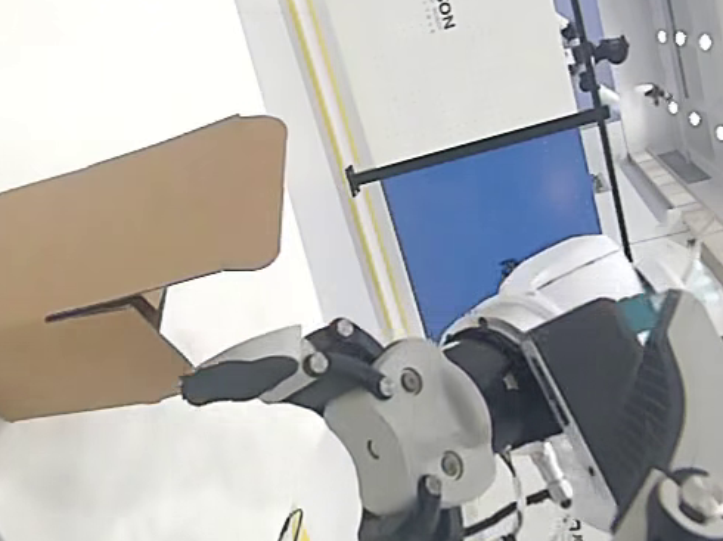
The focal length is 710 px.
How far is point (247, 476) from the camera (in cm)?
59.0
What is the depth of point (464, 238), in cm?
321.7
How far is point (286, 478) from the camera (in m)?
0.66
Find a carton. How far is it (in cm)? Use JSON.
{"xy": [80, 274], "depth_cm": 27.3}
